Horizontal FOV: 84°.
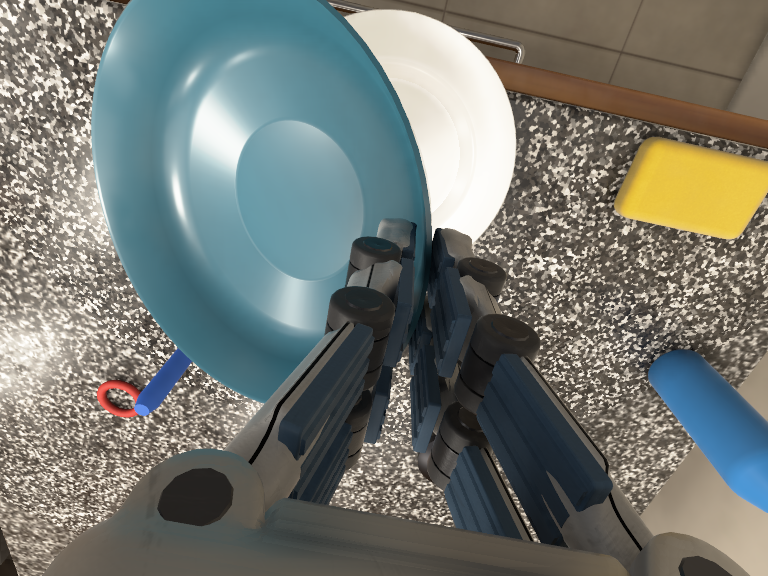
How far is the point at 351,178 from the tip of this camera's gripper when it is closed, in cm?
7.5

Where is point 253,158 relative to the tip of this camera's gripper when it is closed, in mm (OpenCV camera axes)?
(-76, -72, 67)

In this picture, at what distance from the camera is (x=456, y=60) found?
38.8 cm

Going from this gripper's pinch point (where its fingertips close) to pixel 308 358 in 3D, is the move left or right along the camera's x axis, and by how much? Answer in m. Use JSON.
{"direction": "left", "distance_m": 0.024}

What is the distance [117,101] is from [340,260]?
125 millimetres

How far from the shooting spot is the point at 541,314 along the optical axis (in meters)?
0.52

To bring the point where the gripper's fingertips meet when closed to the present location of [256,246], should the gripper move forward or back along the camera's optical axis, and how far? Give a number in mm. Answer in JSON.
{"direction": "forward", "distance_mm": 86}

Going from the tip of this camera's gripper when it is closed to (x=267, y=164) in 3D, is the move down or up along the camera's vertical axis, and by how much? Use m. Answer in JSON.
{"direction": "up", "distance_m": 0.068}

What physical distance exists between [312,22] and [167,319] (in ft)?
0.54

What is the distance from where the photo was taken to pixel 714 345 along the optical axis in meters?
0.53

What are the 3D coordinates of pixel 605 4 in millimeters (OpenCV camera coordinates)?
(585, -748, 1120)

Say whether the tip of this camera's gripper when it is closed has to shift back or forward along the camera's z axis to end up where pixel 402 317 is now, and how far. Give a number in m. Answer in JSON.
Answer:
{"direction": "back", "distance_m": 0.048}

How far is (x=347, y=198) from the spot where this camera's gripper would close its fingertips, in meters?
0.07

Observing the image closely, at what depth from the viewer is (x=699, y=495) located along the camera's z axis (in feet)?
3.45

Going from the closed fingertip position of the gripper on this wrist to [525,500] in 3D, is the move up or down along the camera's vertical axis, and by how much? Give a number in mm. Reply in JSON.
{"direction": "down", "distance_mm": 33}

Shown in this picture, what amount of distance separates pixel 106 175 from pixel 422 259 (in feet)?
0.56

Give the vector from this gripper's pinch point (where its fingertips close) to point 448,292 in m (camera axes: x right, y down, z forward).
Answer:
(0.007, -0.005, -0.035)

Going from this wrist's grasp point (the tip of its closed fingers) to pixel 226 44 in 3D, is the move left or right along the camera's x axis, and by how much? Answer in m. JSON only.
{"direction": "left", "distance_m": 0.078}

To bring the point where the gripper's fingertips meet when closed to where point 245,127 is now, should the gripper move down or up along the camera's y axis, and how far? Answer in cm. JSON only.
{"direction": "up", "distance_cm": 8.5}

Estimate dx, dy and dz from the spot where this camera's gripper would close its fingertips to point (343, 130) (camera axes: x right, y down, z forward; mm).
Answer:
(-27, -74, 35)
